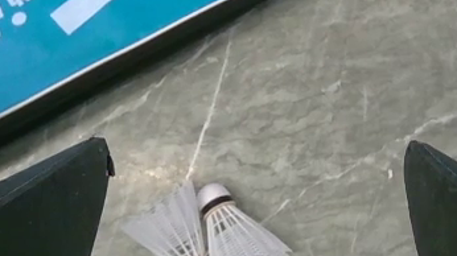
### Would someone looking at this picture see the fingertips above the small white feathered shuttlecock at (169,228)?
Yes

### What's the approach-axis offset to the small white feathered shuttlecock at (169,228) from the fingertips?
87 millimetres

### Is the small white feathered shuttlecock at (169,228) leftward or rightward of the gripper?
Left

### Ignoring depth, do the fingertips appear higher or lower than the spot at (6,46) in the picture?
Lower

